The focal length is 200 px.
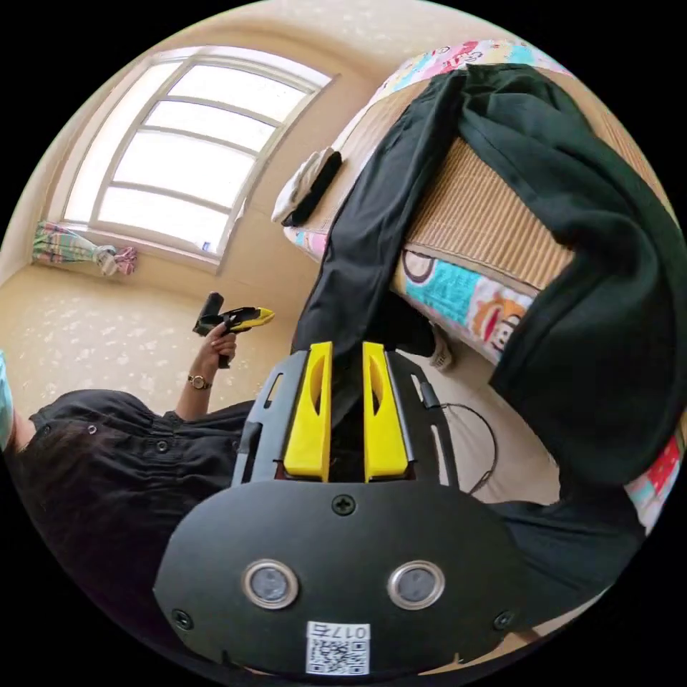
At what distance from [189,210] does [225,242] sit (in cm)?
44.5

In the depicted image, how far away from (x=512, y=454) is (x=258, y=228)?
1929 mm

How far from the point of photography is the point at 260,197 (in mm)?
1122

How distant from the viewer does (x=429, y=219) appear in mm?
235

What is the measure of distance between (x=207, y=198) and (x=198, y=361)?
60.82 inches

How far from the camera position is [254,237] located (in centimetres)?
127.8

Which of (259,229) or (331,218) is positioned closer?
(331,218)

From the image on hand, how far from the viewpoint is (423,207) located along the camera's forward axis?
24.5 cm

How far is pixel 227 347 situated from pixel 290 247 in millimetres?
1311

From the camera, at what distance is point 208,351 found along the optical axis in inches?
16.20

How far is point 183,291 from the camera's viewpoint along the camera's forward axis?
124.7 centimetres

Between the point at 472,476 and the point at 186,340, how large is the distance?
61.08 inches

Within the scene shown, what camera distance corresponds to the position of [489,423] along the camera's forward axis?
60.6 centimetres

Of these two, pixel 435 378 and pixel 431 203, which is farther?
pixel 435 378

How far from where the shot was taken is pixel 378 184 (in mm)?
324

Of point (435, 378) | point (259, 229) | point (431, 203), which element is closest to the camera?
point (431, 203)

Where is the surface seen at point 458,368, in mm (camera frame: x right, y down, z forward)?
(480, 69, 762)

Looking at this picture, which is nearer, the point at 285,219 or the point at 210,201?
the point at 285,219

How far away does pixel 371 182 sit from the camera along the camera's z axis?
34.8cm

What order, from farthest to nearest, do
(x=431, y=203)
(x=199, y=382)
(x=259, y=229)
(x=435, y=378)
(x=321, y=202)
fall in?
(x=259, y=229), (x=435, y=378), (x=321, y=202), (x=199, y=382), (x=431, y=203)

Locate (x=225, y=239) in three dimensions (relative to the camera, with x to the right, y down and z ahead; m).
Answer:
(-0.911, -0.868, 1.242)

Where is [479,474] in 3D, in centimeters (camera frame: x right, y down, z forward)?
(51.1, 46.0, 56.8)

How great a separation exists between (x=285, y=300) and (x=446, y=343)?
1.373m
